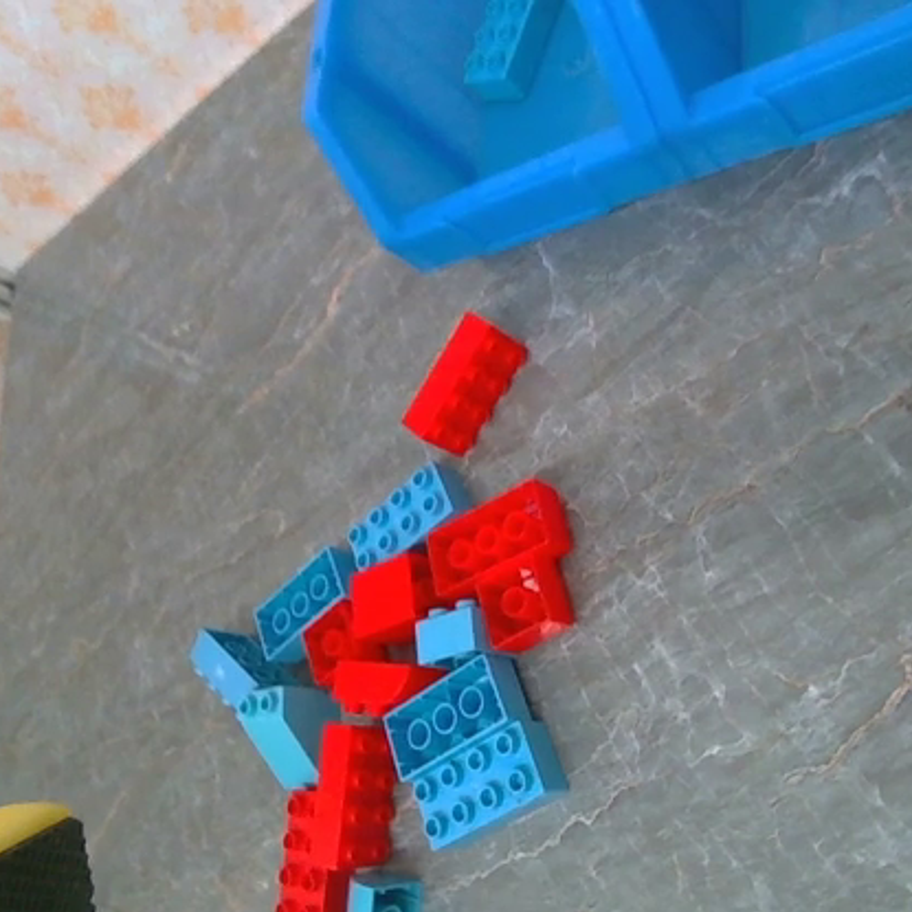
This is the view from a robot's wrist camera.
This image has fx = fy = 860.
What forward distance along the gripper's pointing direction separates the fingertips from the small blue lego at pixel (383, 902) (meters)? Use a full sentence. The gripper's remaining advance to be level with the small blue lego at pixel (383, 902) is 0.196 meters.
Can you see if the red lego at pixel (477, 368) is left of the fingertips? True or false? True
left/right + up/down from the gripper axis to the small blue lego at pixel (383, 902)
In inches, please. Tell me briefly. Move 2.2 inches left and 9.6 inches down.
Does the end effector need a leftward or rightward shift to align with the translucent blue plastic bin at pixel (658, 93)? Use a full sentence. In this image, the translucent blue plastic bin at pixel (658, 93) sits on the gripper's right.
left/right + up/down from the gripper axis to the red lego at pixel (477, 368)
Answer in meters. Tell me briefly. Move 0.015 meters left and 0.041 meters down.
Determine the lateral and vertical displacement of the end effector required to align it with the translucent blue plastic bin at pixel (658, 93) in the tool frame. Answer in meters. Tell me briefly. Shift 0.056 meters right and 0.076 meters up.
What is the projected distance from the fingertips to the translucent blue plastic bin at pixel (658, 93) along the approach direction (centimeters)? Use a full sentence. The translucent blue plastic bin at pixel (658, 93) lies ahead of the gripper tips, along the gripper axis, by 29.2 centimeters.
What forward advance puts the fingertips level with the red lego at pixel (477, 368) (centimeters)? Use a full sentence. Counting only the direction the gripper points, the red lego at pixel (477, 368) is ahead of the jaw tips by 32.9 centimeters.
